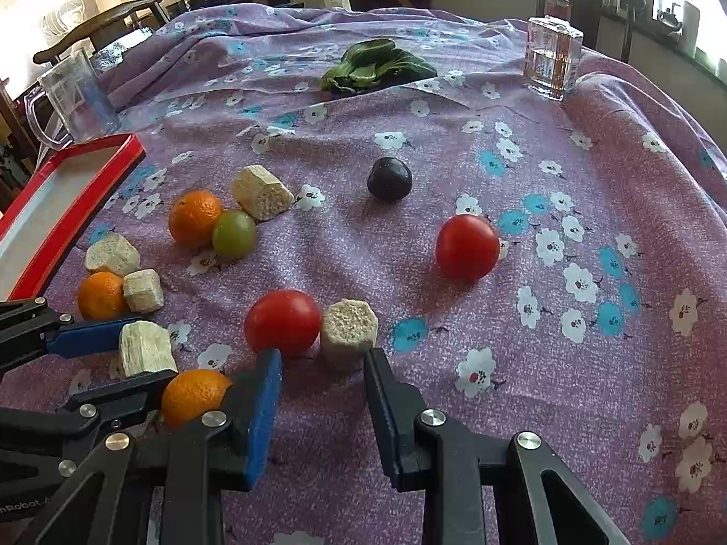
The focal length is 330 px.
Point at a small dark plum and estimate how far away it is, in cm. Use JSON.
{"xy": [390, 180], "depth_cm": 18.3}
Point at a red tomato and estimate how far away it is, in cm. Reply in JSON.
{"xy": [467, 243], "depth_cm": 14.0}
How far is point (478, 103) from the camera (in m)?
0.253
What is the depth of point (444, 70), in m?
0.314
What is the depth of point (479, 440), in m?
0.070
